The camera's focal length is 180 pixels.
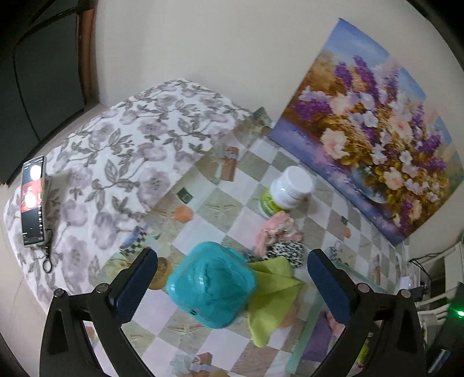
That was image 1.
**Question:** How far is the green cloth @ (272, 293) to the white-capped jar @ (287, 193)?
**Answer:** ~15.4 cm.

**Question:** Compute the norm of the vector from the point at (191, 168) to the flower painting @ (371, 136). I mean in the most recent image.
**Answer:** ~41.9 cm.

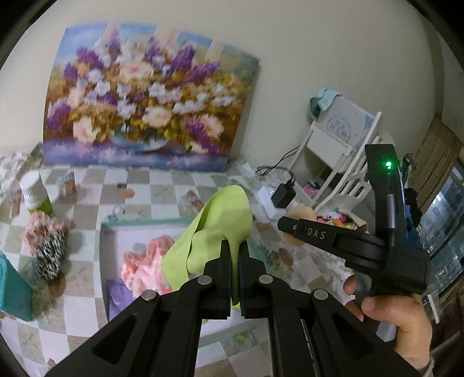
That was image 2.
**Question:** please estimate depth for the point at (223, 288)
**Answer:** ~7.7 cm.

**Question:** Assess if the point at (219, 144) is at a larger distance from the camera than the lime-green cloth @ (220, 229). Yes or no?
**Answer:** Yes.

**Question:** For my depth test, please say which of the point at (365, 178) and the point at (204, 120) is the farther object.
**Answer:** The point at (365, 178).

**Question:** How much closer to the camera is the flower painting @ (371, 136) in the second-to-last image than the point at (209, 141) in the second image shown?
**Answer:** 19.0 cm.

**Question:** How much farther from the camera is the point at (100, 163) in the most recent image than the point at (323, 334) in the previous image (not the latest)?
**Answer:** 17.1 cm.

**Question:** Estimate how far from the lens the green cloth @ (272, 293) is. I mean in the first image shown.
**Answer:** ~23.8 cm.

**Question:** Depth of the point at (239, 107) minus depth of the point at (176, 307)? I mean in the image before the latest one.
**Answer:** ~27.0 cm.

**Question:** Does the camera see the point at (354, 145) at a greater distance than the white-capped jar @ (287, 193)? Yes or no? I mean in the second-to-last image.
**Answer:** Yes.

